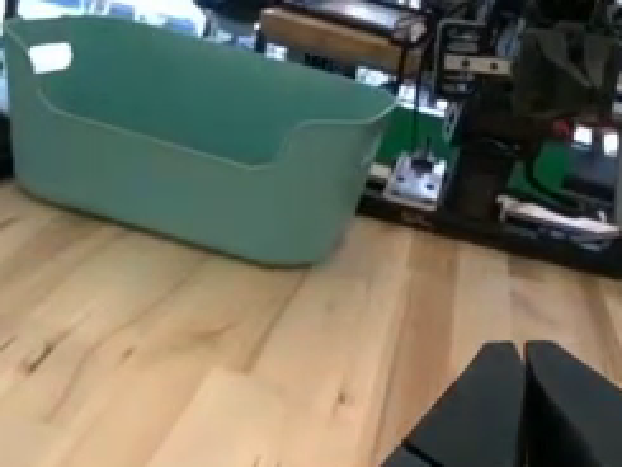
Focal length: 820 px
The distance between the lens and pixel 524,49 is 55 centimetres.
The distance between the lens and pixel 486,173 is 74 centimetres.
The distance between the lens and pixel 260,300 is 56 centimetres.
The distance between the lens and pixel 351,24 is 216 centimetres.
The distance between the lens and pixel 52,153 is 62 centimetres.
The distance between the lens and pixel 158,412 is 42 centimetres.
